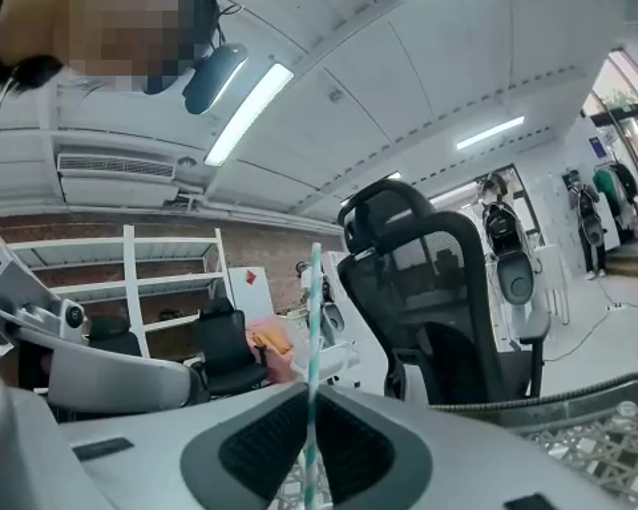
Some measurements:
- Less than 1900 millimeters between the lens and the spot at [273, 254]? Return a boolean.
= false
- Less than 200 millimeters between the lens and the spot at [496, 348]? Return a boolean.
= false
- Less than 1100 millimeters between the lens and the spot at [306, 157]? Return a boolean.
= false
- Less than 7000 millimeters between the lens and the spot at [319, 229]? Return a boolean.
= true
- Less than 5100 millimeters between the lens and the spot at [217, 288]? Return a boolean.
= true
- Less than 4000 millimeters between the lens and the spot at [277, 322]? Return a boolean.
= true
